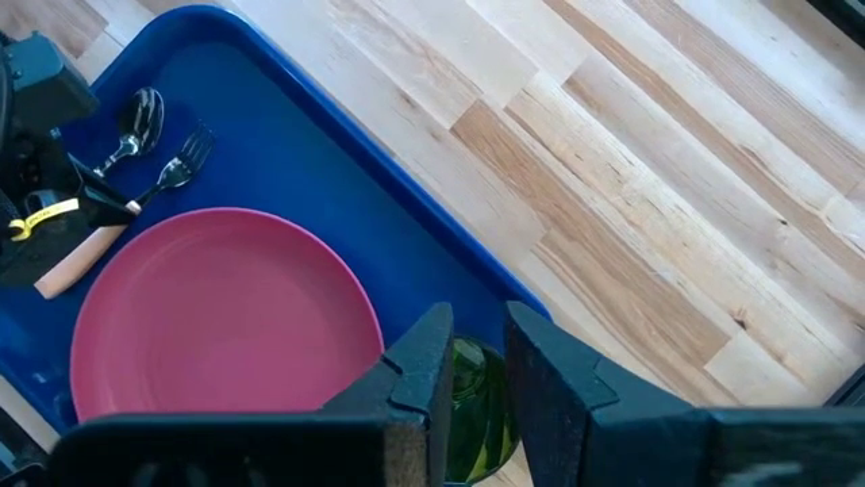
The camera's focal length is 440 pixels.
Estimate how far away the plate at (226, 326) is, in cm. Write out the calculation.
Real size: about 23.6 cm
Edges: (79, 317), (371, 305)
Size in the image = sqrt((371 - 79)^2 + (317 - 305)^2) = 292 px
Distance = focal length * real size / size in the image = 440 * 23.6 / 292 = 35.6 cm
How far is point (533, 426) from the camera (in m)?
0.083
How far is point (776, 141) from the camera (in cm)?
35.6
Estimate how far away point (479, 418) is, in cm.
35.7
